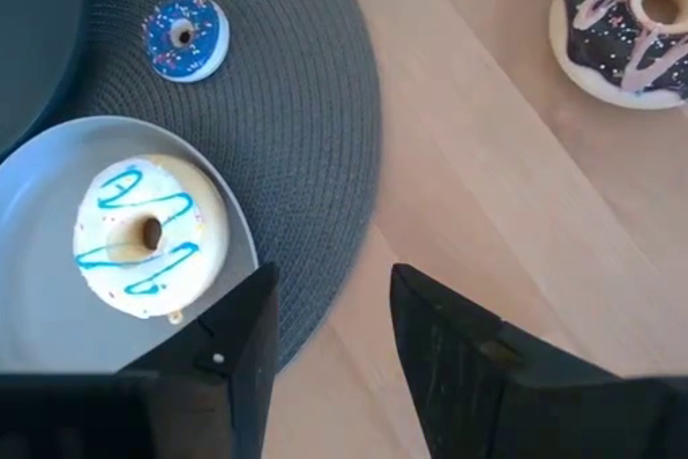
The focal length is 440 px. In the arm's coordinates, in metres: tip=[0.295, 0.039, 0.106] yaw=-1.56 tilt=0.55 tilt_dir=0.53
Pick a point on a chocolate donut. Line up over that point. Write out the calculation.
Chocolate donut: at (649, 62)
Going straight down, the gripper lands at: (389, 278)
Error right in the image ~ 0.108 m
Error up in the image ~ 0.088 m
Image right, in the arm's axes = (cos(yaw), sin(yaw)) = (cos(-1.56), sin(-1.56)) = (0.011, -1.000)
Image up, in the arm's axes = (-sin(yaw), cos(yaw)) = (1.000, 0.011)
Move = error right * image right + error up * image up = 0.108 * (0.011, -1.000) + 0.088 * (1.000, 0.011) = (0.089, -0.107) m
Goal = tip + move = (0.295, 0.039) + (0.089, -0.107) = (0.384, -0.068) m
Distance to move = sqrt(0.089**2 + (-0.107)**2) = 0.139 m
Already lined up (within 0.02 m)? 0.139 >= 0.02, so no
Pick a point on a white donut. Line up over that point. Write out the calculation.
White donut: at (146, 277)
Going straight down, the gripper lands at: (389, 278)
Error right in the image ~ -0.115 m
Error up in the image ~ 0.000 m
Image right, in the arm's axes = (cos(yaw), sin(yaw)) = (cos(-1.56), sin(-1.56)) = (0.011, -1.000)
Image up, in the arm's axes = (-sin(yaw), cos(yaw)) = (1.000, 0.011)
Move = error right * image right + error up * image up = -0.115 * (0.011, -1.000) + 0.000 * (1.000, 0.011) = (-0.001, 0.115) m
Goal = tip + move = (0.295, 0.039) + (-0.001, 0.115) = (0.294, 0.154) m
Distance to move = sqrt((-0.001)**2 + 0.115**2) = 0.115 m
Already lined up (within 0.02 m)? 0.115 >= 0.02, so no
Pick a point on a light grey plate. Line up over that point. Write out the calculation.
Light grey plate: at (33, 324)
Going straight down, the gripper lands at: (389, 278)
Error right in the image ~ -0.219 m
Error up in the image ~ -0.032 m
Image right, in the arm's axes = (cos(yaw), sin(yaw)) = (cos(-1.56), sin(-1.56)) = (0.011, -1.000)
Image up, in the arm's axes = (-sin(yaw), cos(yaw)) = (1.000, 0.011)
Move = error right * image right + error up * image up = -0.219 * (0.011, -1.000) + (-0.032) * (1.000, 0.011) = (-0.034, 0.219) m
Goal = tip + move = (0.295, 0.039) + (-0.034, 0.219) = (0.261, 0.258) m
Distance to move = sqrt((-0.034)**2 + 0.219**2) = 0.222 m
Already lined up (within 0.02 m)? 0.222 >= 0.02, so no
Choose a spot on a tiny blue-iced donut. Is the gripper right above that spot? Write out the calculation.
Tiny blue-iced donut: at (185, 27)
Going straight down, the gripper lands at: (389, 278)
Error right in the image ~ -0.104 m
Error up in the image ~ 0.134 m
Image right, in the arm's axes = (cos(yaw), sin(yaw)) = (cos(-1.56), sin(-1.56)) = (0.011, -1.000)
Image up, in the arm's axes = (-sin(yaw), cos(yaw)) = (1.000, 0.011)
Move = error right * image right + error up * image up = -0.104 * (0.011, -1.000) + 0.134 * (1.000, 0.011) = (0.133, 0.105) m
Goal = tip + move = (0.295, 0.039) + (0.133, 0.105) = (0.428, 0.144) m
Distance to move = sqrt(0.133**2 + 0.105**2) = 0.169 m
Lined up (within 0.02 m)? 0.169 >= 0.02, so no
